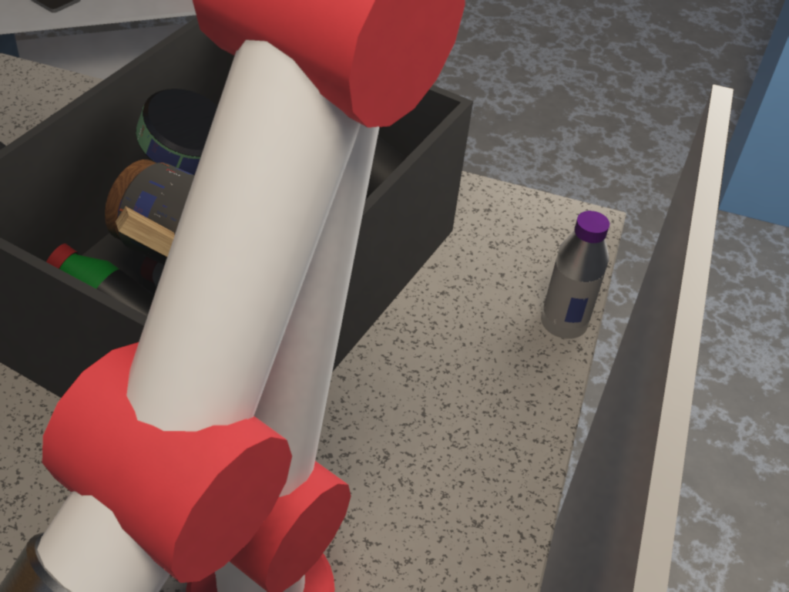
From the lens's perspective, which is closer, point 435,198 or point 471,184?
point 435,198

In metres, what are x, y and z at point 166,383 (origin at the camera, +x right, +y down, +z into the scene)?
(-0.107, 0.041, 0.481)

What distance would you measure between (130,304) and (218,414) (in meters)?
0.46

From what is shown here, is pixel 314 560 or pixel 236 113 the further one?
pixel 314 560

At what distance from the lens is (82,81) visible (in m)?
1.25

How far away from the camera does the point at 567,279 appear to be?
0.96 metres

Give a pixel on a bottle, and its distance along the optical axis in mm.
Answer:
(577, 277), 953 mm

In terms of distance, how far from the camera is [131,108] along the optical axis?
100.7 centimetres

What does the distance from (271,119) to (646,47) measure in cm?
264.0

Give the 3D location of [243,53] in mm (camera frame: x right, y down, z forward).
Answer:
(-67, -108, 457)

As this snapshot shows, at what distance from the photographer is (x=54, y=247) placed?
99.3cm

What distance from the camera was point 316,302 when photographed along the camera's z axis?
54.2 centimetres

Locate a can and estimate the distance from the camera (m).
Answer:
[176,127], 0.956 m

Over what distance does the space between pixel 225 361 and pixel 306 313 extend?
0.252 ft

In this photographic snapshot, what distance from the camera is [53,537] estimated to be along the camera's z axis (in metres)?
0.51

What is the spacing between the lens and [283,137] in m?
0.45

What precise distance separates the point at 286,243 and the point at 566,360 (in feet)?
1.89

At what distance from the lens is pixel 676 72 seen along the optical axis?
2822 mm

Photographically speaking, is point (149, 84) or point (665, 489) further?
point (149, 84)
